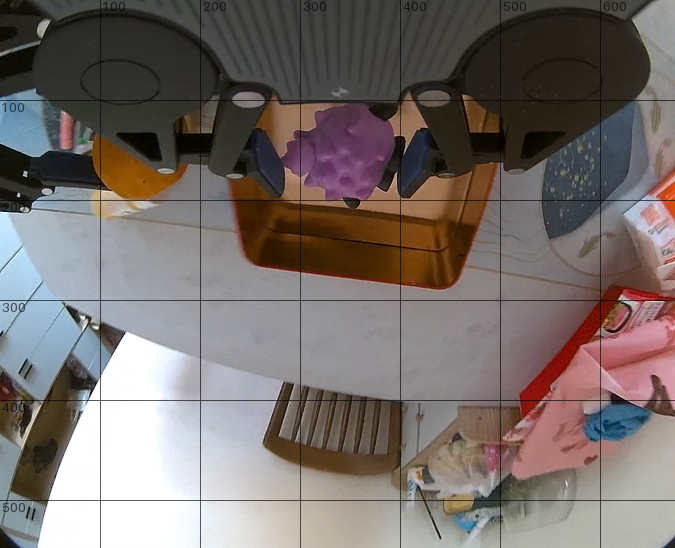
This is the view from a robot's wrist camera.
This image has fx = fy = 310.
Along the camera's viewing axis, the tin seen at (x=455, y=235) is 26.5 cm out.
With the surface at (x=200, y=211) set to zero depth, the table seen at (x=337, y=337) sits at 10.2 cm.
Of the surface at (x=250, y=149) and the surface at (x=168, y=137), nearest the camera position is the surface at (x=168, y=137).
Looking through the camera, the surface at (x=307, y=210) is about 29.6 cm away.
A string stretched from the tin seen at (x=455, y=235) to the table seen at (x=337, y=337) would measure 21.9 cm.
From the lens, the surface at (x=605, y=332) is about 20.6 cm away.
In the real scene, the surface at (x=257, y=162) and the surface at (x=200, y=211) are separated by 24.6 cm, point to point.
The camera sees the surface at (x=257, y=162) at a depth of 10.1 cm.
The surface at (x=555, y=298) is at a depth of 31.5 cm.
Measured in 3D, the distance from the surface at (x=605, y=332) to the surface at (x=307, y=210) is 30.6 cm.
